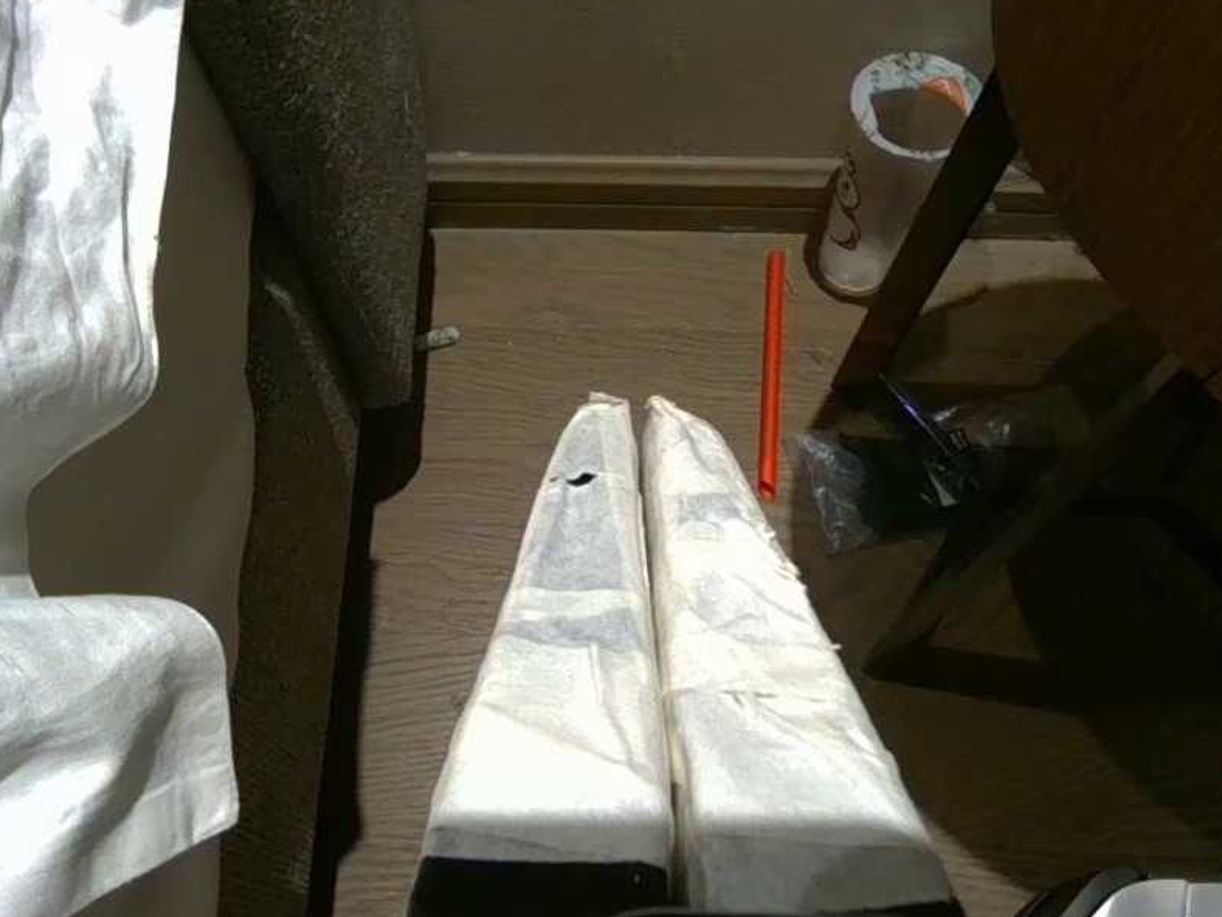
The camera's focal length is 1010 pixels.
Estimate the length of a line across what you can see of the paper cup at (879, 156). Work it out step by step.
Physical span ≈ 20.0 cm
Edge pixels: (817, 280), (932, 55)
Span in pixels = sqrt((932 - 817)^2 + (280 - 55)^2) = 253 px
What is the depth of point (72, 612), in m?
0.200
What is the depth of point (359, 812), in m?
0.684
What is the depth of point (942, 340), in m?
0.830
